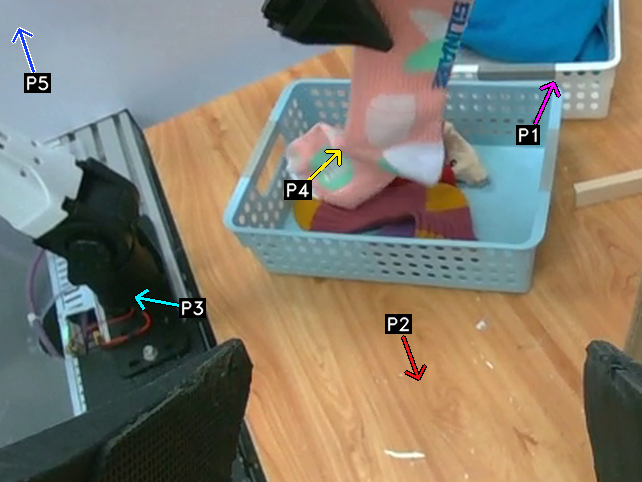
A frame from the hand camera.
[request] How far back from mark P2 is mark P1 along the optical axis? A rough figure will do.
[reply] approximately 4 in
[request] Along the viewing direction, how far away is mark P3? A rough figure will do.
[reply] approximately 27 in
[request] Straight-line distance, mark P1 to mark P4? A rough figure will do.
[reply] approximately 9 in
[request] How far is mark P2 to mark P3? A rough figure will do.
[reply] approximately 11 in
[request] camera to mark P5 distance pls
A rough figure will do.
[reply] approximately 33 in
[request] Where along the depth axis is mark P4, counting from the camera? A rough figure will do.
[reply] approximately 26 in
